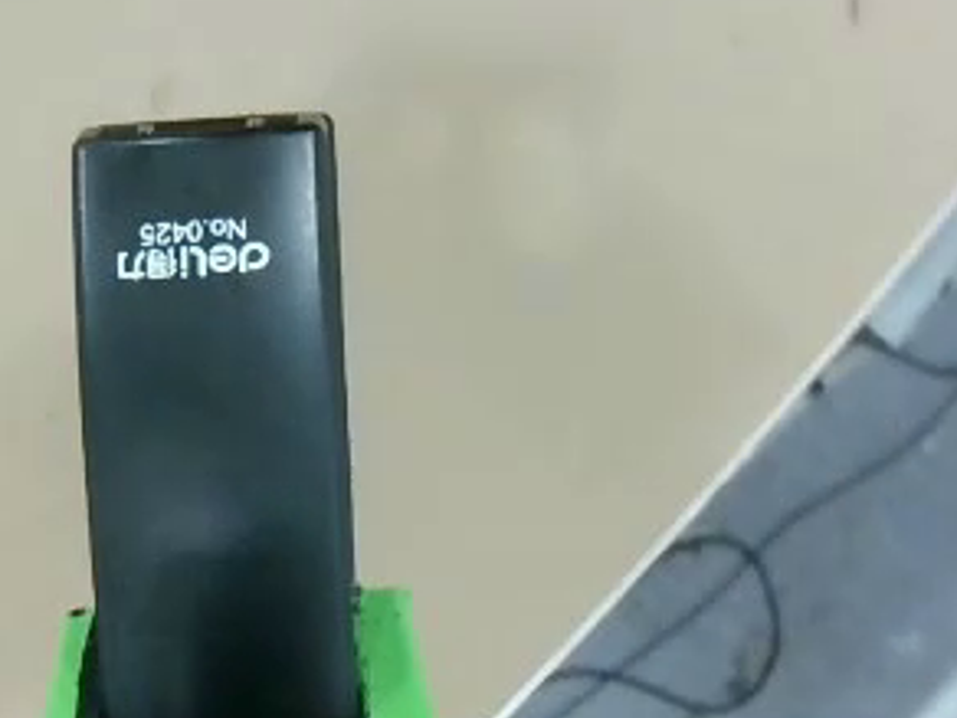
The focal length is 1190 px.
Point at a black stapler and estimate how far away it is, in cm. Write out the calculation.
Location: (211, 532)
Edge pixels: (96, 607), (354, 594)
Apparent span = √((354 − 96)² + (607 − 594)²) = 258 px
Actual span ≈ 2.9 cm
Distance = focal length × actual span ÷ apparent span = 1190 × 2.9 ÷ 258 = 13.4 cm
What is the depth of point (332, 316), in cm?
12.9
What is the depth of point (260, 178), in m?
0.13
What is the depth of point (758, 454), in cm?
135.4
